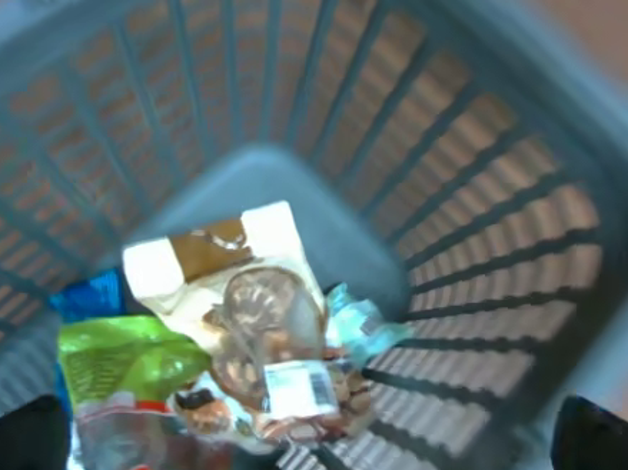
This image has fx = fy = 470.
[request] Please work out how wide the white label is. (Unit: centimeters) A rough figure will do. Write numbers in words.
[reply] five centimetres
[request] Find the distance between the white-and-brown carton and the camera. (Unit: centimeters) A rough figure will do. Write numbers in words.
[reply] forty-one centimetres
[request] Compute the norm of the vector from the white-and-brown carton at (209,257) to the green bag at (123,363). (Unit: centimeters) A rough figure will do. Write numbers in words.
[reply] eleven centimetres
